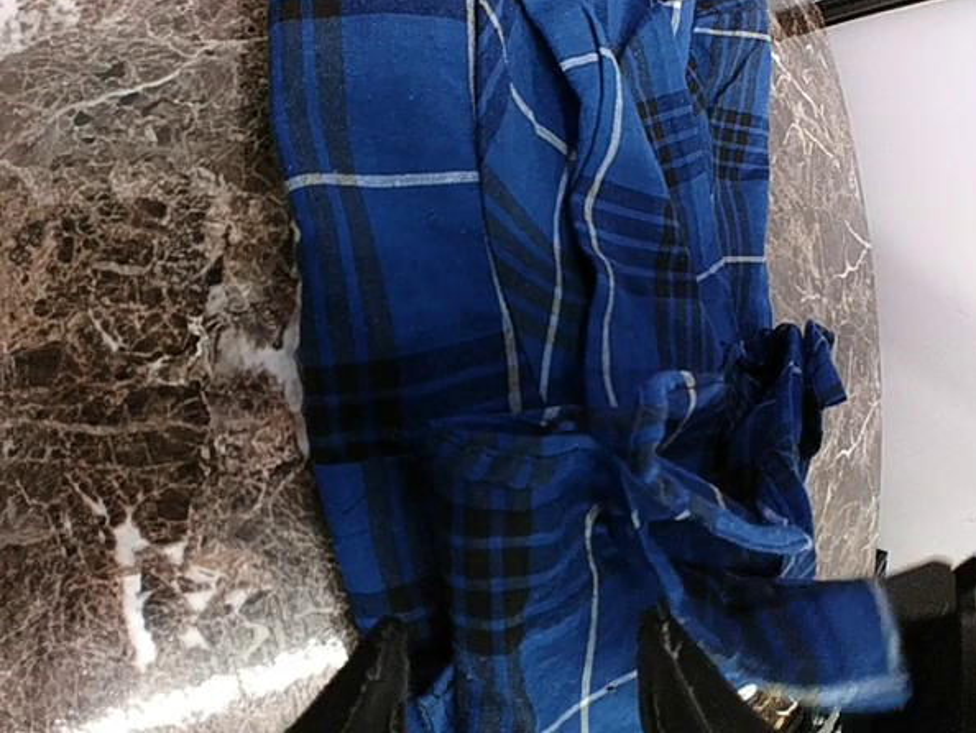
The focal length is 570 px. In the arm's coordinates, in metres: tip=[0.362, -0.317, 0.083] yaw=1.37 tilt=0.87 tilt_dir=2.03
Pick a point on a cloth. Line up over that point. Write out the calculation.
Cloth: pixel (597, 104)
Where the gripper would land: (377, 569)
Error right in the picture ≈ 0.067 m
Error up in the picture ≈ 0.136 m
Picture right, in the arm's axes = (cos(yaw), sin(yaw)) = (cos(1.37), sin(1.37)) = (0.199, 0.980)
Picture up, in the arm's axes = (-sin(yaw), cos(yaw)) = (-0.980, 0.199)
Move = error right × picture right + error up × picture up = 0.067 × (0.199, 0.980) + 0.136 × (-0.980, 0.199) = (-0.120, 0.093) m
Goal = tip + move = (0.362, -0.317) + (-0.120, 0.093) = (0.242, -0.224) m
Distance to move = √((-0.120)² + 0.093²) = 0.152 m
Lined up to begin with (within 0.02 m)? 0.152 ≥ 0.02, so no
